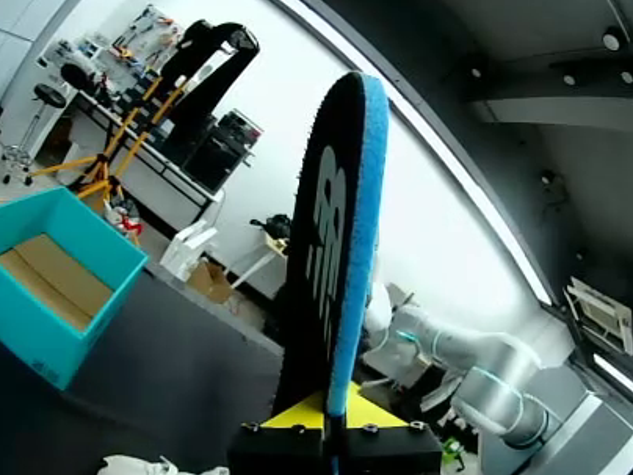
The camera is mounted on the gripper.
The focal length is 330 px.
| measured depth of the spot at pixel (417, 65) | 272 cm |
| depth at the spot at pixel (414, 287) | 376 cm |
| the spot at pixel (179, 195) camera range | 302 cm |
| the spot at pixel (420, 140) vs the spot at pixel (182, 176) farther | The spot at pixel (420, 140) |
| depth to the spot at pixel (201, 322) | 93 cm |
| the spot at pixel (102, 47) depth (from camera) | 240 cm |
